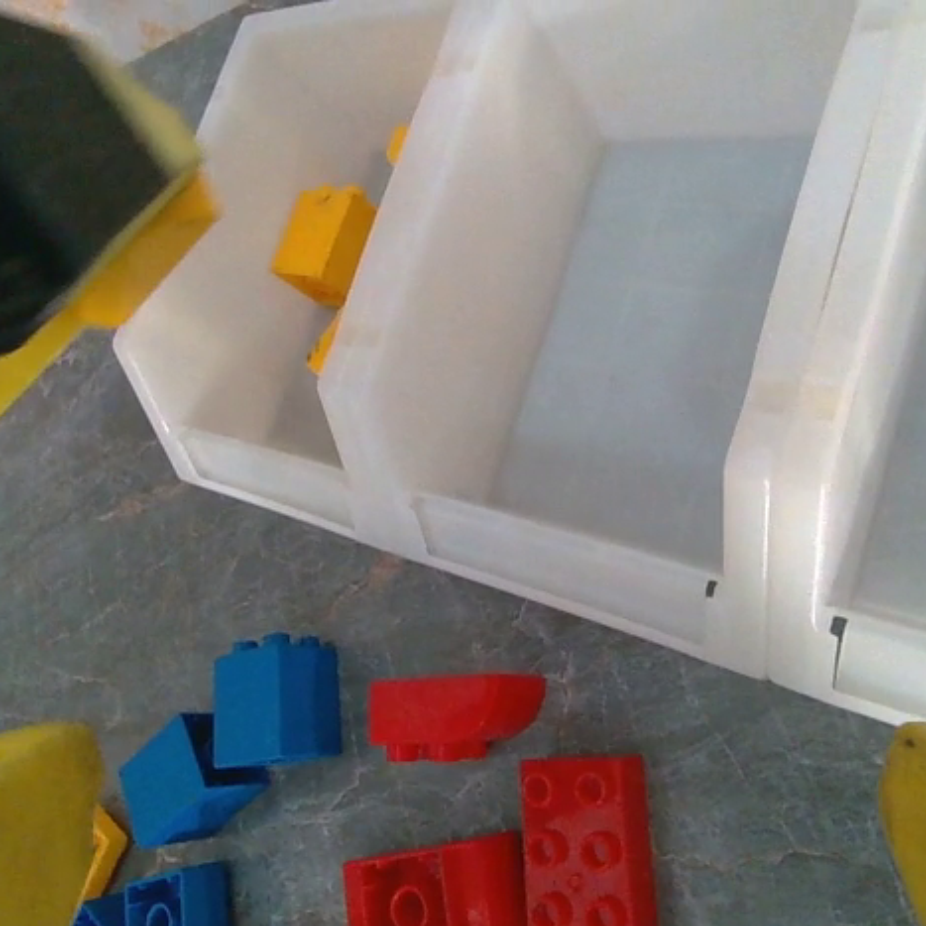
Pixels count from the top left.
Exercise: find the lateral displacement from the fingertips to the blue lego at pixel (x=276, y=689). left 7.3 cm
Quick sanity check: is the blue brick at pixel (x=175, y=911) closer than 10 cm to the end effector tips? True or false? false
how much further forward from the jaw tips to the blue lego at pixel (x=276, y=689) 13.6 cm
